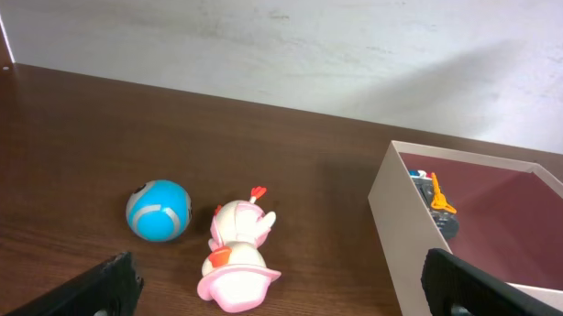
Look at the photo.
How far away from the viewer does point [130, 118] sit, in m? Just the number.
0.492

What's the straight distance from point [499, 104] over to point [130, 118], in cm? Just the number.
70.5

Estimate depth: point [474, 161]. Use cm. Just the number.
37.3

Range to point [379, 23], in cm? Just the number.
53.6

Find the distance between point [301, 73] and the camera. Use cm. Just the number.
59.1

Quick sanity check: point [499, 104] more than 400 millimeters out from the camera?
yes

